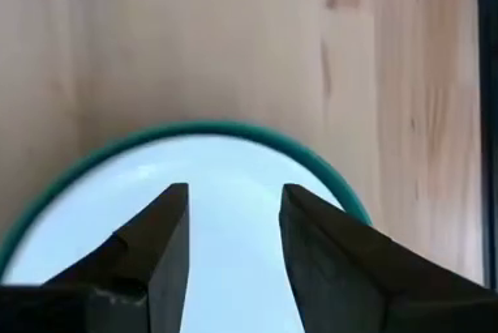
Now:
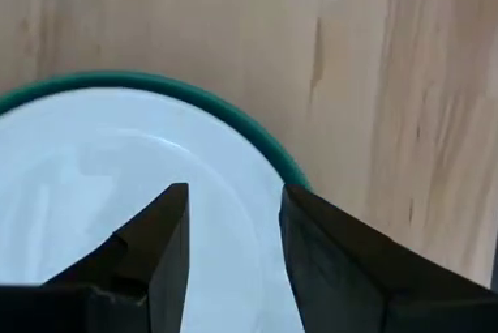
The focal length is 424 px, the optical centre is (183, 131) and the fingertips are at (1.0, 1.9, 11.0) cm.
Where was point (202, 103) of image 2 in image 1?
[248, 135]
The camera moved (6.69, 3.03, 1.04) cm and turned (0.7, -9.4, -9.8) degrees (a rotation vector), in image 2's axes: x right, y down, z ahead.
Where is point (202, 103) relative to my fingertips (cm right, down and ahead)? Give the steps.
Match in image 1: (248, 135)
Lens distortion: small
Without the rotation = (248, 135) rotated by (-0.7, 9.4, 9.8) degrees = (319, 158)
Shift in x = 319 - 202 = 117 px
Pixels from centre = 319 - 183 = 136 px
Depth = (focal length * move right - pixels from centre * move ahead) / shift = (424 * 6.69 - 136 * 1.04) / 117 = (2836.56 - 141.44) / 117 = 2695.12 / 117 = 23.0 cm
Right of the camera = (x - centre x) * depth / focal length = (202 - 183) * 23.0 / 424 = 1.0 cm
Down from the camera = (y - centre y) * depth / focal length = (103 - 131) * 23.0 / 424 = -1.5 cm
Offset = (right, down, depth) - fingertips = (1.0, -1.5, 23.0) - (1.0, 1.9, 11.0) = (0.0, -3.4, 12.0) cm
Between the fingers? no
